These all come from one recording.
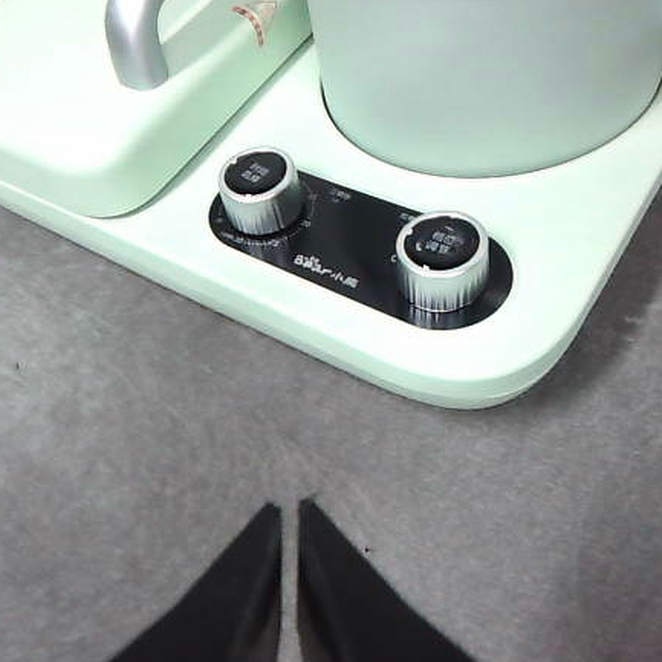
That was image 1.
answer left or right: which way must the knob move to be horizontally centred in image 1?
left
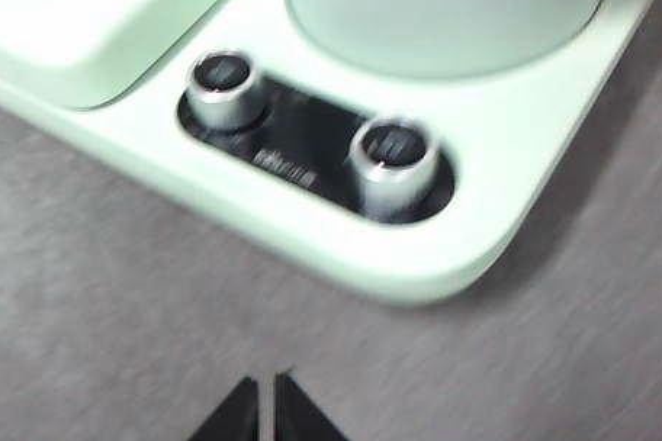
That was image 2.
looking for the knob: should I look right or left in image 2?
left
